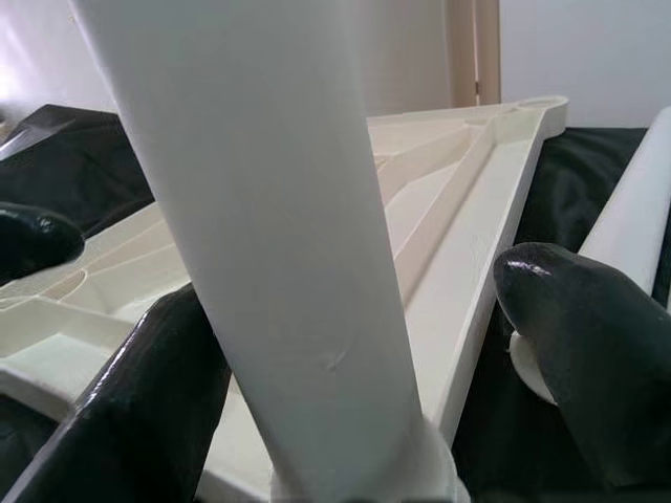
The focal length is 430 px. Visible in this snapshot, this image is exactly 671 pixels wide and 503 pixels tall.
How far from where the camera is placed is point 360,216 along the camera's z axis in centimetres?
6.1

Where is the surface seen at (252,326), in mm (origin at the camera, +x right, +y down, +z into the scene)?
(-13, 13, 67)

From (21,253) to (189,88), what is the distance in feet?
0.47

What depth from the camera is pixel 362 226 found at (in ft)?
0.20

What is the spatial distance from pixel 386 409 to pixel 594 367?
0.03 m

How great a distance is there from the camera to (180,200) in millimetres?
63

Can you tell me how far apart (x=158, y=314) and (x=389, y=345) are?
39mm

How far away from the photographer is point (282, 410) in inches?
2.84

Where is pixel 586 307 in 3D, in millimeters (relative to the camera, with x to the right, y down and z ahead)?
(41, 10, 69)

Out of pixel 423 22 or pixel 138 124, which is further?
pixel 423 22

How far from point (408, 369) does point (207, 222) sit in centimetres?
4.3

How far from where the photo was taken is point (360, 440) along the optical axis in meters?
0.07

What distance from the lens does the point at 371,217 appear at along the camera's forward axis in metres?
0.06

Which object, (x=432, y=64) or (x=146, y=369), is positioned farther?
(x=432, y=64)

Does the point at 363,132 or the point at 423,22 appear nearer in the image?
the point at 363,132

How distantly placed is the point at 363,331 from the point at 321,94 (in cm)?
3.6

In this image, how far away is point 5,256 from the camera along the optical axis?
0.16m

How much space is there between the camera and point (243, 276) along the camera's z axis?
0.212ft

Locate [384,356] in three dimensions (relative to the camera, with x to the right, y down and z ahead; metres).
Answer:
(0.008, 0.018, 0.069)

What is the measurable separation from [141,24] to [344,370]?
56 mm

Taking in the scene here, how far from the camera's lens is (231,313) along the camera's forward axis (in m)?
0.07
